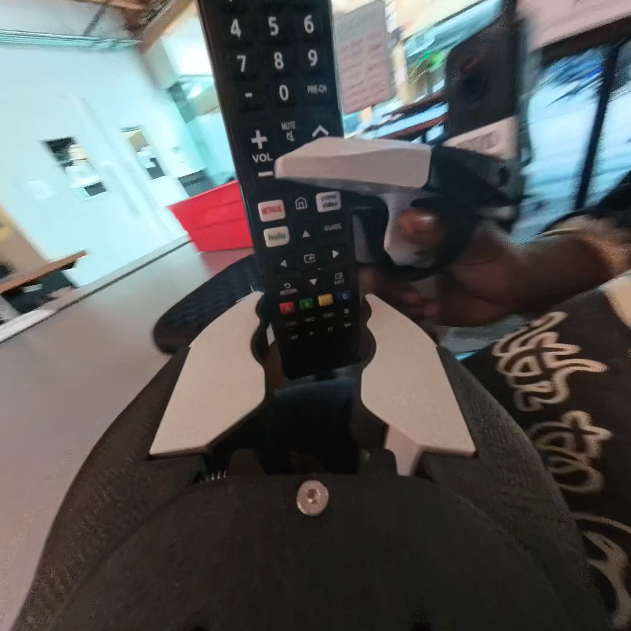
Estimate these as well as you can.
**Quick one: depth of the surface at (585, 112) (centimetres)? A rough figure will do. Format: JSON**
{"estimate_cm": 291}

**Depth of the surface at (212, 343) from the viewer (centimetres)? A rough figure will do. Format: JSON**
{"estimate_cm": 9}

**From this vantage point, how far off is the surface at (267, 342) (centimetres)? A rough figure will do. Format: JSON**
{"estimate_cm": 10}

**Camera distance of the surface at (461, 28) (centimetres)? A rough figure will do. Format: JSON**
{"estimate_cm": 408}

